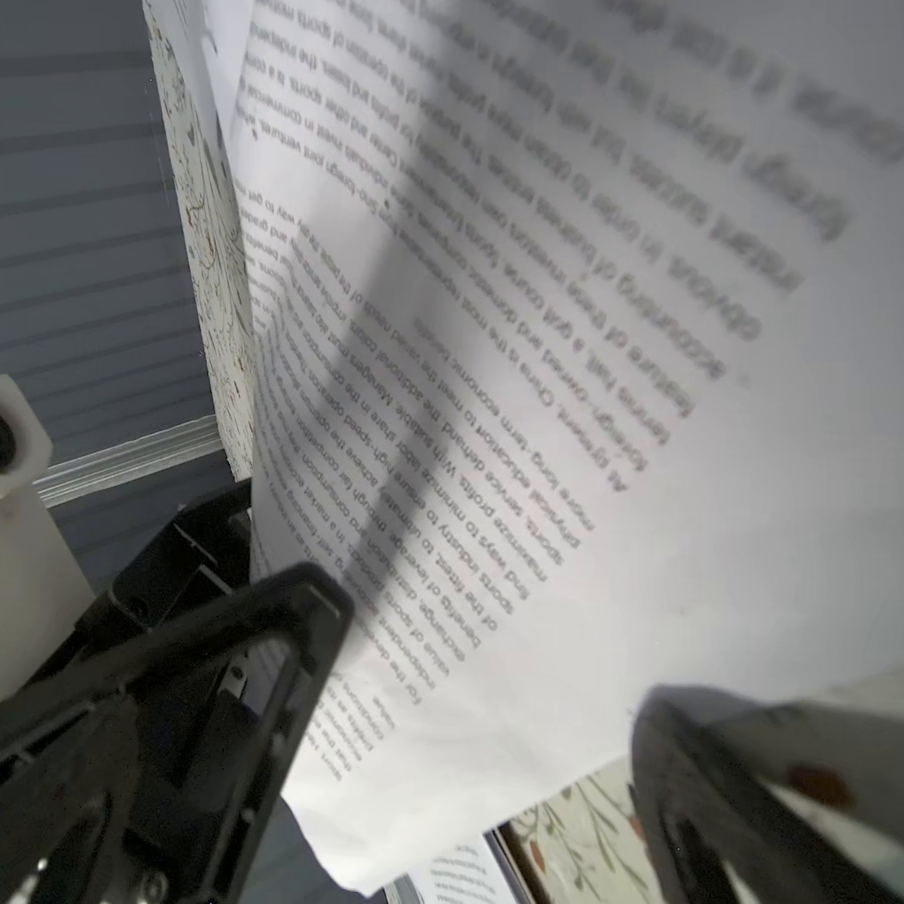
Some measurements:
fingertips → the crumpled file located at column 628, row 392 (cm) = 7.1
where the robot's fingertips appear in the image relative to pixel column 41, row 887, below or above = above
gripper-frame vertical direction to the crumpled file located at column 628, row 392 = up
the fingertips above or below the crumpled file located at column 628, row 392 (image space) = below
